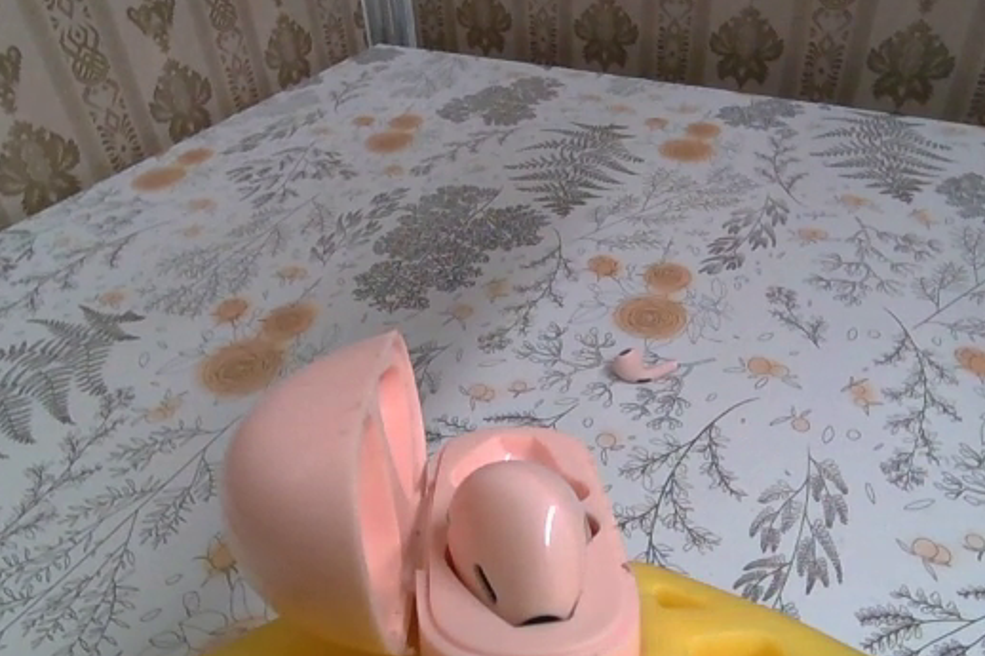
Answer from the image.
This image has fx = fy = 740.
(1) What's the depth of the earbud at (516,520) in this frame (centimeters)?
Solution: 6.3 cm, roughly.
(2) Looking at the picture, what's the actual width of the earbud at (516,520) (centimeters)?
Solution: 1.3 cm wide.
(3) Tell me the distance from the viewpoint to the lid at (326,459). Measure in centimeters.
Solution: Somewhere near 6.0 cm.
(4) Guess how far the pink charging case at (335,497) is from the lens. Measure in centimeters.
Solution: About 5.7 cm.
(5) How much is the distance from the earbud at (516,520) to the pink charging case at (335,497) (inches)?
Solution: Best guess: 0.6 in.
